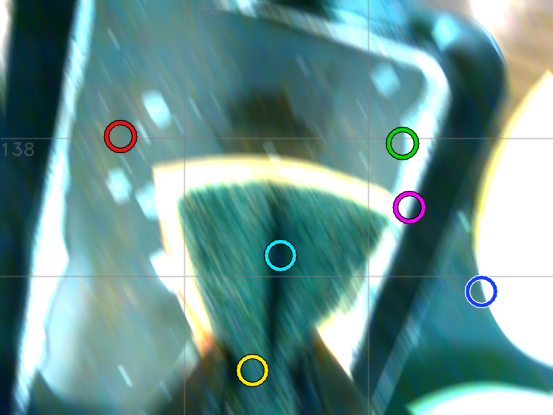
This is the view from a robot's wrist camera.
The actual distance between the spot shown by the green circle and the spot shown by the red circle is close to 13.5 cm.
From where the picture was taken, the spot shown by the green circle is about 18.9 cm away.
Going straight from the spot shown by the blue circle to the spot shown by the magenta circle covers 6.6 cm.
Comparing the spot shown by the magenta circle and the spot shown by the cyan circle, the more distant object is the spot shown by the magenta circle.
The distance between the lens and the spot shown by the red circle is 18.2 cm.
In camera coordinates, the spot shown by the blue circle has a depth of 21.1 cm.
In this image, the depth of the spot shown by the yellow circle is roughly 8.0 cm.
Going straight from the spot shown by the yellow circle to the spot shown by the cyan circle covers 2.5 cm.
